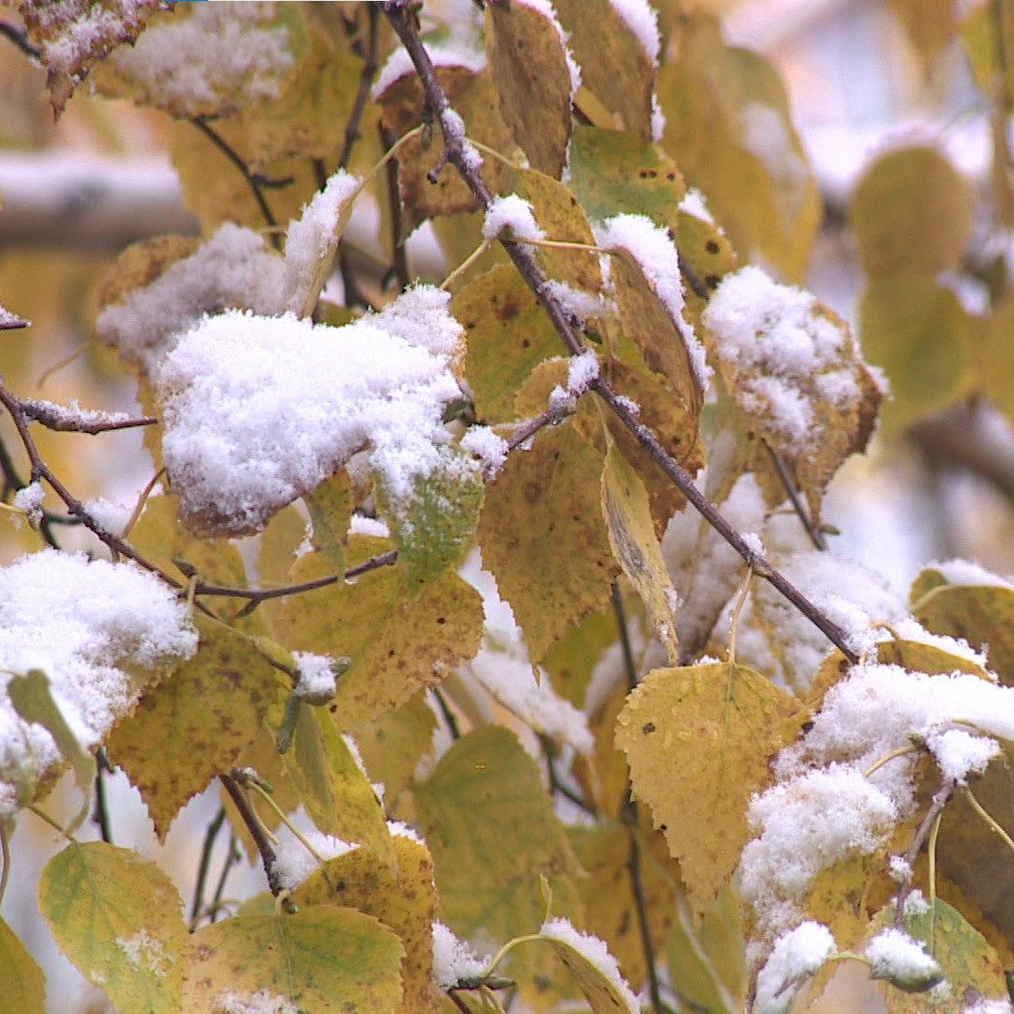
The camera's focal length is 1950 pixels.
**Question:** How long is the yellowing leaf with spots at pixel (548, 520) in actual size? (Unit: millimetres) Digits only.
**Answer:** 62

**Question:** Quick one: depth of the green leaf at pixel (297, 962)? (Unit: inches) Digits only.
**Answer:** 15.4

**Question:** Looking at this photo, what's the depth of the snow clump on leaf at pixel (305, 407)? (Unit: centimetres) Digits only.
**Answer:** 36.2

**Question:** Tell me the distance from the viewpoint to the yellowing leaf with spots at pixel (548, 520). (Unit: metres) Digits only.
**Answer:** 0.416

